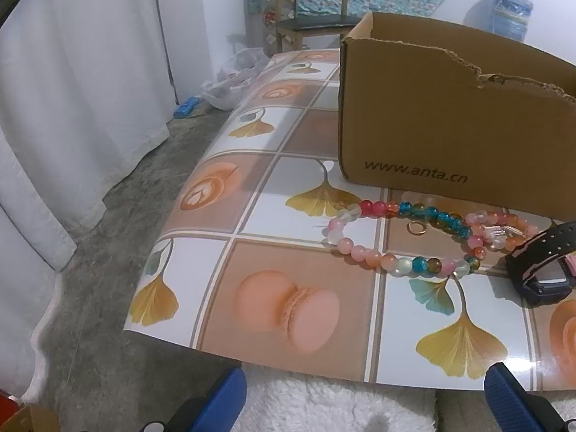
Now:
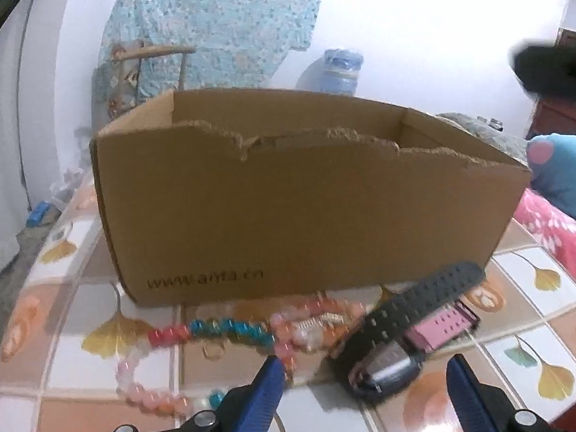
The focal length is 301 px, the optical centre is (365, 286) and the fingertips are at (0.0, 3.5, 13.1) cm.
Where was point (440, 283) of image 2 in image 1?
out of view
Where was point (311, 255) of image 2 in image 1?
[510, 176]
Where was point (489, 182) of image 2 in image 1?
out of view
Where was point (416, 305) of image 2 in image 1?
out of view
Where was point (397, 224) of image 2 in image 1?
out of view
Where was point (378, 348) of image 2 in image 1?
[551, 258]
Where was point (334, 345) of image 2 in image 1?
[514, 248]
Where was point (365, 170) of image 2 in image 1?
[561, 123]
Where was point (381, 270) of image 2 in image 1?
[556, 206]
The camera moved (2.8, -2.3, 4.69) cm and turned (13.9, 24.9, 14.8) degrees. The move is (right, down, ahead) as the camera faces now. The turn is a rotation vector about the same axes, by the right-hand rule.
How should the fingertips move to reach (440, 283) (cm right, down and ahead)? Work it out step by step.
Same point in image 1: out of view, so can't triangulate
Depth: about 16.2 cm
Right of the camera = (x - centre x) * depth / focal length = (440 - 365) * 16.2 / 301 = 4.0 cm
Down from the camera = (y - centre y) * depth / focal length = (283 - 286) * 16.2 / 301 = -0.2 cm
From the fingertips = (right, down, depth) - fingertips = (4.0, -0.2, 16.2) - (0.0, 3.5, 13.1) = (4.0, -3.7, 3.1) cm
Between the fingers? no
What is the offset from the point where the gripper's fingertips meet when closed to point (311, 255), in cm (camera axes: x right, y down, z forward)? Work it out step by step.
Same point in image 1: (510, 176)
Lens distortion: too large to triangulate
Depth: about 17.7 cm
Right of the camera = (x - centre x) * depth / focal length = (311 - 365) * 17.7 / 301 = -3.2 cm
Down from the camera = (y - centre y) * depth / focal length = (255 - 286) * 17.7 / 301 = -1.8 cm
From the fingertips = (right, down, depth) - fingertips = (-3.2, -1.8, 17.7) - (0.0, 3.5, 13.1) = (-3.2, -5.3, 4.6) cm
Between the fingers? no
